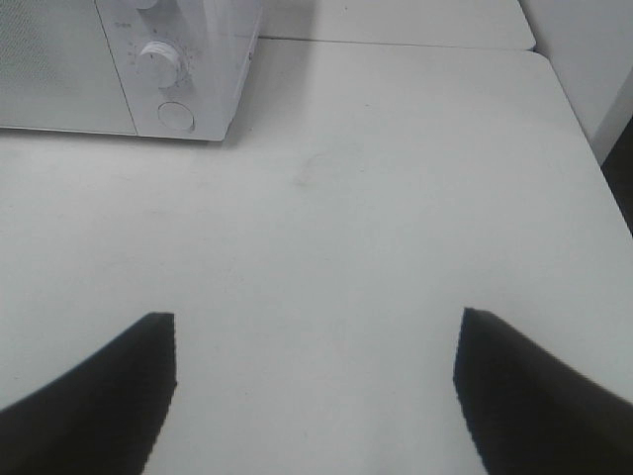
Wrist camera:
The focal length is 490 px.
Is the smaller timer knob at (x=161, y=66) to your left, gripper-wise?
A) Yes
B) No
A
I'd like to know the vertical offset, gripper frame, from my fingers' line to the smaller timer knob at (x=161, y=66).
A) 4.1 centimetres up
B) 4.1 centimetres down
A
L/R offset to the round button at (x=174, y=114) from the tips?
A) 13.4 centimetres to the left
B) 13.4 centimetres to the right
A
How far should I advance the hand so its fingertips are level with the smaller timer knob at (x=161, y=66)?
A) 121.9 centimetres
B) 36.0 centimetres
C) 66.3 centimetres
B
